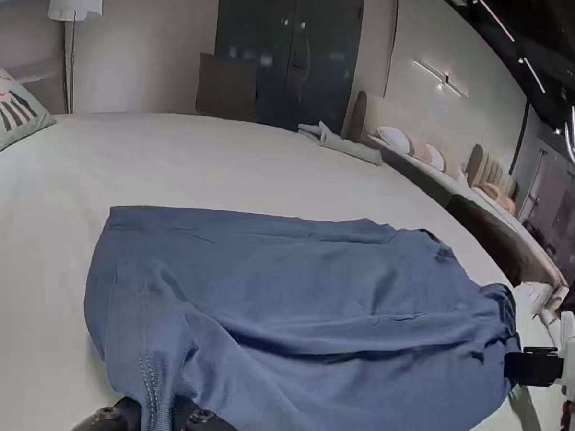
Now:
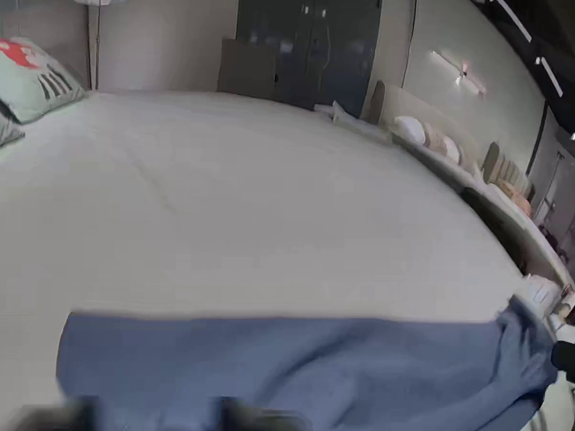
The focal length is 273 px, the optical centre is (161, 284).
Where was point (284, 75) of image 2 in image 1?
[264, 90]
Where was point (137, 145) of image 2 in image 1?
[94, 196]
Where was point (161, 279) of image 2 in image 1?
hidden
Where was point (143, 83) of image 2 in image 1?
[120, 102]
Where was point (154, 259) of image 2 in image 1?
[93, 398]
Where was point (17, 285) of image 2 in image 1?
out of view
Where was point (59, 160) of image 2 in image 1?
[2, 220]
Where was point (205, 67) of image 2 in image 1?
[183, 85]
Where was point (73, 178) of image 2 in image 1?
[12, 251]
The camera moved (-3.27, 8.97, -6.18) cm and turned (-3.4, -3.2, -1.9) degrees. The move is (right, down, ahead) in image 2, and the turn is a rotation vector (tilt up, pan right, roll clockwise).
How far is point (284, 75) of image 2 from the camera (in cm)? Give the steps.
Match in image 1: (264, 90)
Lens distortion: too large to triangulate
Depth ≈ 194.0 cm
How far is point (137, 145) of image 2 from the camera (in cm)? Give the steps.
Match in image 1: (94, 196)
Lens distortion: too large to triangulate
Depth ≈ 45.1 cm
